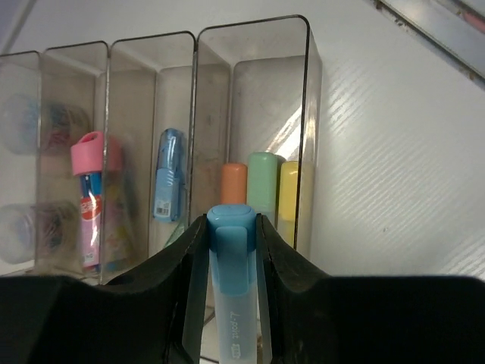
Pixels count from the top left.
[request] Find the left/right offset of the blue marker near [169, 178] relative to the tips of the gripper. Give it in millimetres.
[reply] left 61
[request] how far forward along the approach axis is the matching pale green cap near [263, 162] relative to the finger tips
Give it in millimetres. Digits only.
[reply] 81
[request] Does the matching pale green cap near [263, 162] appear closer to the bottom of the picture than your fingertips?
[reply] no
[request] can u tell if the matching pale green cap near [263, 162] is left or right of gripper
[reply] right
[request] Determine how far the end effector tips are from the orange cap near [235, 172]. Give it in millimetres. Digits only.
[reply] 96
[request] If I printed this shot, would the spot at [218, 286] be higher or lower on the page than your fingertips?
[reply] lower
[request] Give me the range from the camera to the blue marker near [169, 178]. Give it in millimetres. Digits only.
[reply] 269
